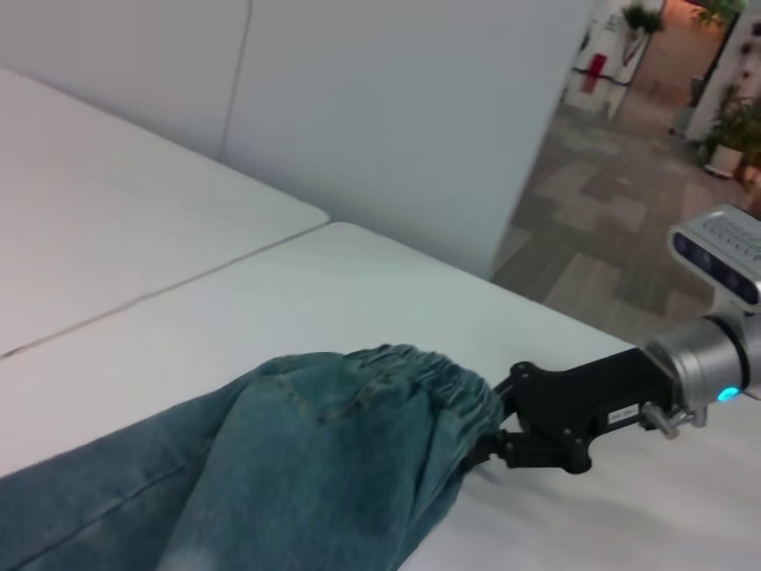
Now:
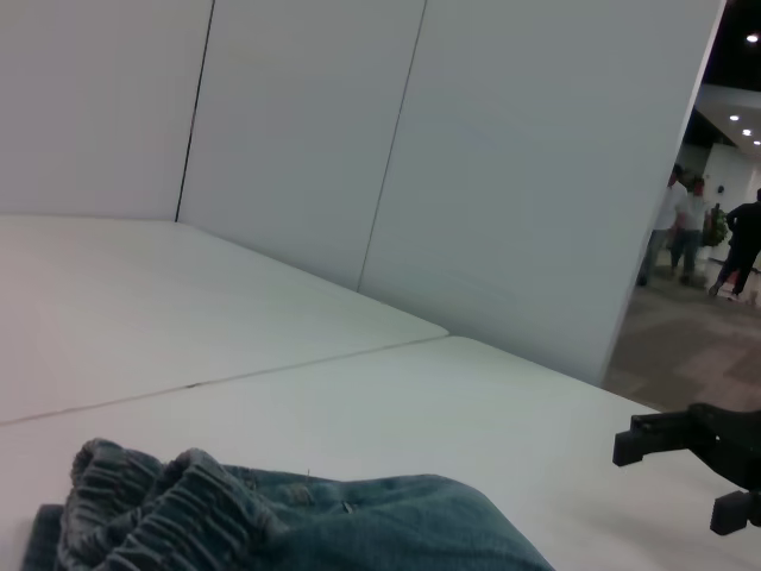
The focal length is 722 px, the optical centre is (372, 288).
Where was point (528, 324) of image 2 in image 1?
[416, 206]
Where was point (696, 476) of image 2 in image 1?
hidden
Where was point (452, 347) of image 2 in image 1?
[334, 240]
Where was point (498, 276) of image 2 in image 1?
[384, 150]
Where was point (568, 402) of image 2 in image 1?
[460, 308]
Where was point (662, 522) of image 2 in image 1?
[565, 478]
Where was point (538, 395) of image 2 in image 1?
[428, 302]
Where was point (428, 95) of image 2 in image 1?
out of view
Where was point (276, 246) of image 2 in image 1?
[116, 97]
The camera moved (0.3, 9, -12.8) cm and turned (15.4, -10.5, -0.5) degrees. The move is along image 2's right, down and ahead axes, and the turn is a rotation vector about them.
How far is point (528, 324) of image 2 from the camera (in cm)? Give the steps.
Match in image 1: (416, 206)
Lens distortion: small
Corrected for the turn = (416, 206) rotated by (-15.4, 10.5, 0.5) degrees = (553, 403)
Shift in y = 403 - 324 = 79 px
Pixels from centre = 403 - 288 = 115 px
Depth = (focal length · move down - pixels from centre · move ahead) / shift = (722 · 9 - 115 · (-12.8)) / 79 = (6498 - (-1472)) / 79 = 7970 / 79 = 100.9 cm
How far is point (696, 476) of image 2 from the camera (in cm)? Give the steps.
Match in image 1: hidden, so can't triangulate
Depth ≈ 68.6 cm
